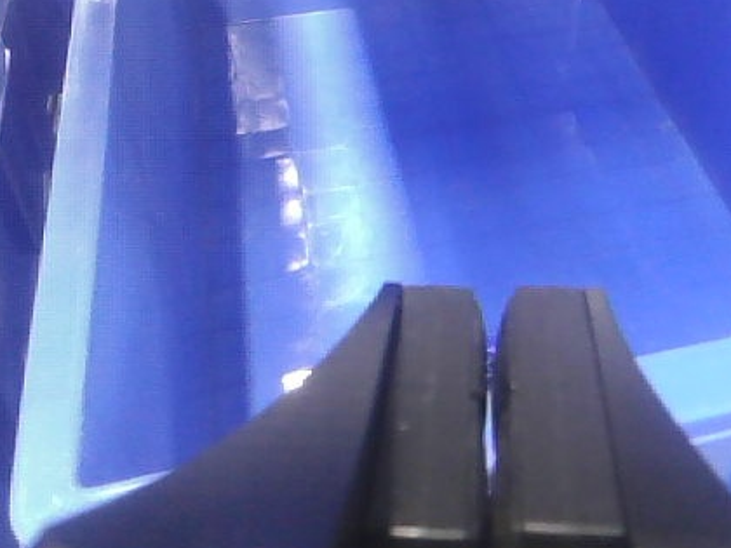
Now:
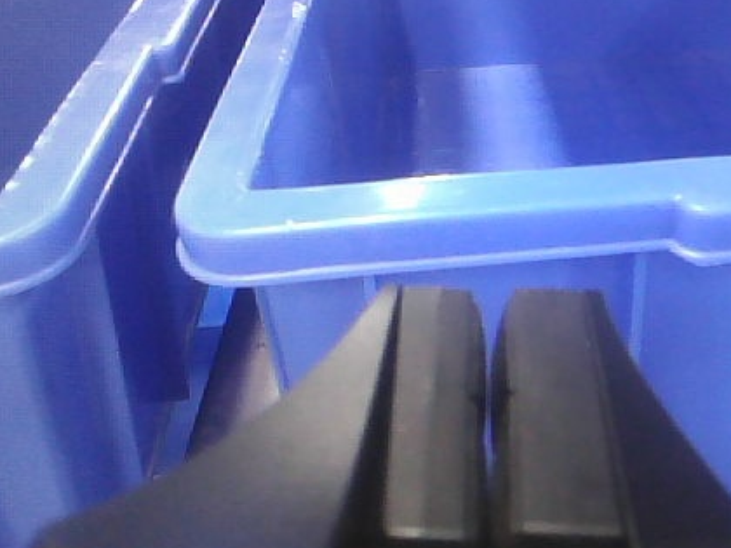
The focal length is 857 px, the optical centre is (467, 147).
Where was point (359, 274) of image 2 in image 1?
hidden
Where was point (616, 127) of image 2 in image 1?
[434, 92]
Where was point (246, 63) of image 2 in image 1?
[51, 263]
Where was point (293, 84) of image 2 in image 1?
[103, 275]
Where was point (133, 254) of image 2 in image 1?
out of view
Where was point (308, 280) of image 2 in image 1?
out of view
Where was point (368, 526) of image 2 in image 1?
on the gripper
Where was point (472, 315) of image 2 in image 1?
on the gripper
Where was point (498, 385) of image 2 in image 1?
on the gripper
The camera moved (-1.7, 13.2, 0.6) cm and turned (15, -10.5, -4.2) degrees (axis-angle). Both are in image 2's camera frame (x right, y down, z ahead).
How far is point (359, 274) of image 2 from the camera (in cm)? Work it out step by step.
In image 1: hidden, so can't triangulate
Depth ≈ 20.6 cm
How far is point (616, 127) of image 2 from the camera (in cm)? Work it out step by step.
In image 1: (434, 92)
Lens distortion: small
With the camera's turn undone = (434, 92) rotated by (-15, 10.5, 4.2) degrees = (589, 323)
Parallax in y = 323 − 127 = 196 px
Pixels from centre = 323 − 147 = 176 px
Depth = (focal length × move down − pixels from centre × move ahead) ÷ parallax = (857 × 13.2 − 176 × 0.6) ÷ 196 = (11312.4 − 105.6) ÷ 196 = 11206.8 ÷ 196 = 57.2 cm
